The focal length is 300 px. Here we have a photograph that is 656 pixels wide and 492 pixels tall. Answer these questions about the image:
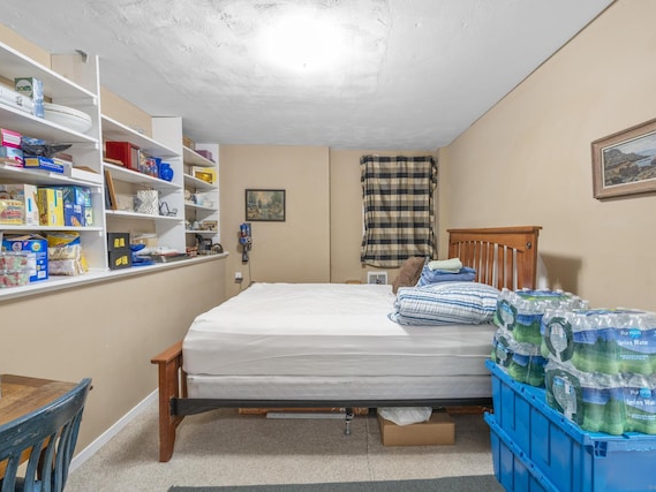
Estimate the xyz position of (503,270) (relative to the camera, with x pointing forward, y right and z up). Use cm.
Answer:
(214, 130, -18)

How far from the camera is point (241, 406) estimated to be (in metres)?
1.76

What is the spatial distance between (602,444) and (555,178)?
5.17ft

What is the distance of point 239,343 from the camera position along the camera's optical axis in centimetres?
175

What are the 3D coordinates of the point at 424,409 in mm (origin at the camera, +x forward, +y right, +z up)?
(1806, 599, -1005)

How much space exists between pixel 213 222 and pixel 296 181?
122 cm

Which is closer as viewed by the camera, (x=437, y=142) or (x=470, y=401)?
(x=470, y=401)

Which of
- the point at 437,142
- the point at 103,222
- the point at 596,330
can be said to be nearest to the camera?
the point at 596,330

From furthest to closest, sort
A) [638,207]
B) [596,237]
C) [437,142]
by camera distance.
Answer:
[437,142], [596,237], [638,207]

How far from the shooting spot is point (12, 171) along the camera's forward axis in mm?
1574

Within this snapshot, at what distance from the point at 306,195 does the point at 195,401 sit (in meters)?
2.83

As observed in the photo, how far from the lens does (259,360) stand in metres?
1.75

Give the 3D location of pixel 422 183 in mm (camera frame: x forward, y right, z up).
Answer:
(4118, 1332, 872)

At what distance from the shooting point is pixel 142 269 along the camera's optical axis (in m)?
2.27

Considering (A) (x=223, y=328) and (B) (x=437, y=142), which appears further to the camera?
(B) (x=437, y=142)

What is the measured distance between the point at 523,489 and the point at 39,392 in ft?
6.69

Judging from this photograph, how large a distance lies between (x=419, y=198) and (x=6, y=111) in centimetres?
385

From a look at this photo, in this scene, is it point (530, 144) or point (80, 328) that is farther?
point (530, 144)

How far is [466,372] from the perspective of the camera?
1717 mm

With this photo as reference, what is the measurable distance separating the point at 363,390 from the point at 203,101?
8.86ft

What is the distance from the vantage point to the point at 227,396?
1.79 meters

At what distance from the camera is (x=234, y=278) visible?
4.12 meters

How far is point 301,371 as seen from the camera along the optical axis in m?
1.75
